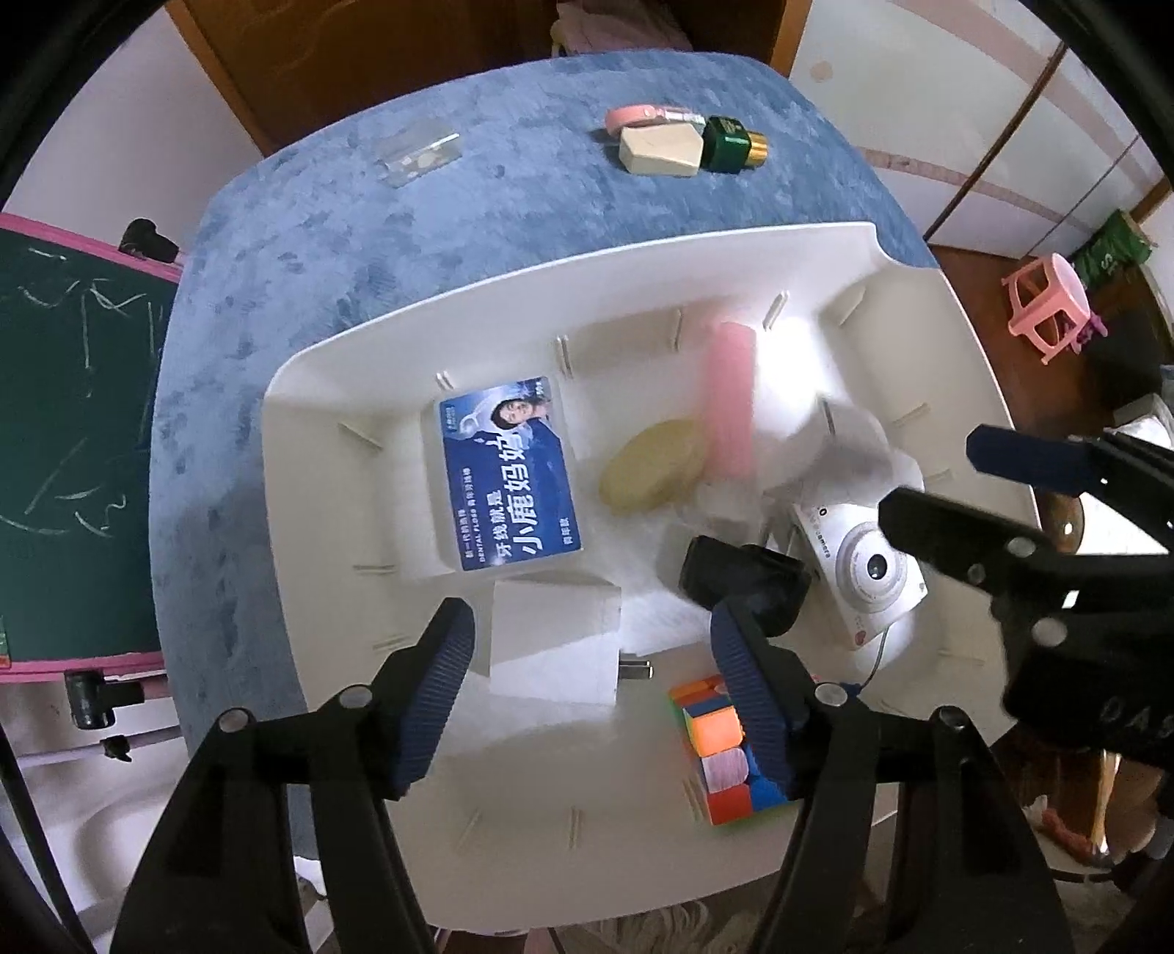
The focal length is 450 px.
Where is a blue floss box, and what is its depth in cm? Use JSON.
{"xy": [507, 478], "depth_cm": 18.1}
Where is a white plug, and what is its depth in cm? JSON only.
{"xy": [551, 638], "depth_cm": 17.3}
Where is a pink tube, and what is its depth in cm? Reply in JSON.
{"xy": [726, 396], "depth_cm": 20.3}
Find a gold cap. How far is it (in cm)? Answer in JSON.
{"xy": [759, 150], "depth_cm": 23.0}
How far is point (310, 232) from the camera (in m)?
0.254
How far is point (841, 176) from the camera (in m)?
0.252
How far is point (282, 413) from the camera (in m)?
0.144
